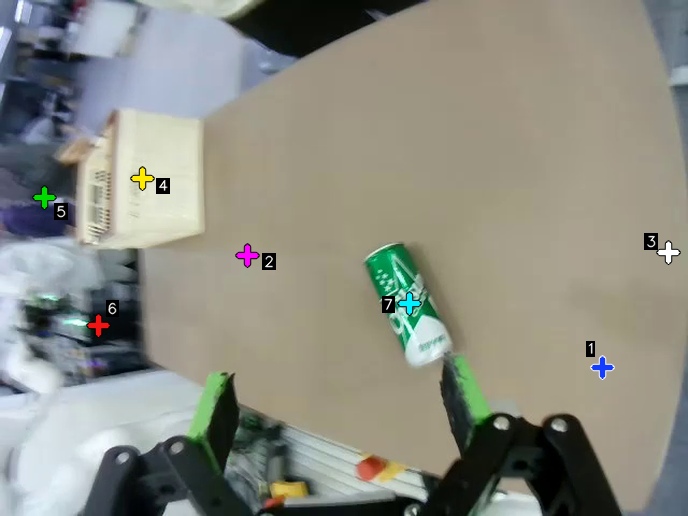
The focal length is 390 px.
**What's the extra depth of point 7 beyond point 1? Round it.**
The gap is 4in.

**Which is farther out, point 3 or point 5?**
That's point 5.

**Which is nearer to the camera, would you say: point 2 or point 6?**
Point 2 is the nearer one.

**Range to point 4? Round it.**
Looks like 26in.

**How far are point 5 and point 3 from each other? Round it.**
approx 81in

